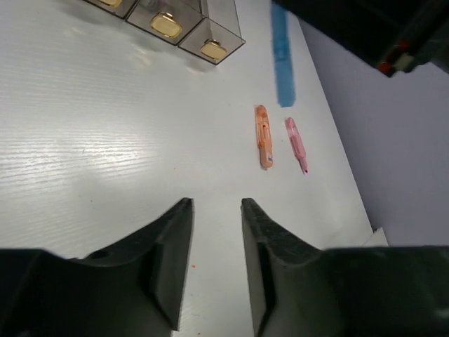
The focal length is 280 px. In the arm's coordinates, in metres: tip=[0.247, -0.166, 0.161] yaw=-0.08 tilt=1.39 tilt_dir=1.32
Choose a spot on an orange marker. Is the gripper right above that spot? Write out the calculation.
Orange marker: at (262, 124)
Where the gripper would land: (107, 242)
Error right in the picture ≈ 0.226 m
Error up in the picture ≈ 0.230 m
Picture right, in the arm's axes = (cos(yaw), sin(yaw)) = (cos(-0.08), sin(-0.08)) = (0.997, -0.080)
Picture up, in the arm's axes = (-sin(yaw), cos(yaw)) = (0.080, 0.997)
Move = error right * picture right + error up * picture up = 0.226 * (0.997, -0.080) + 0.230 * (0.080, 0.997) = (0.244, 0.211) m
Goal = tip + move = (0.247, -0.166) + (0.244, 0.211) = (0.491, 0.045) m
Length of the move = sqrt(0.244^2 + 0.211^2) = 0.323 m
Lined up (within 0.02 m)? 0.323 >= 0.02, so no
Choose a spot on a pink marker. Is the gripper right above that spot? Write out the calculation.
Pink marker: at (293, 135)
Where the gripper would land: (107, 242)
Error right in the picture ≈ 0.323 m
Error up in the picture ≈ 0.250 m
Picture right, in the arm's axes = (cos(yaw), sin(yaw)) = (cos(-0.08), sin(-0.08)) = (0.997, -0.080)
Picture up, in the arm's axes = (-sin(yaw), cos(yaw)) = (0.080, 0.997)
Move = error right * picture right + error up * picture up = 0.323 * (0.997, -0.080) + 0.250 * (0.080, 0.997) = (0.342, 0.223) m
Goal = tip + move = (0.247, -0.166) + (0.342, 0.223) = (0.589, 0.057) m
Length of the move = sqrt(0.342^2 + 0.223^2) = 0.408 m
Lined up (within 0.02 m)? 0.408 >= 0.02, so no
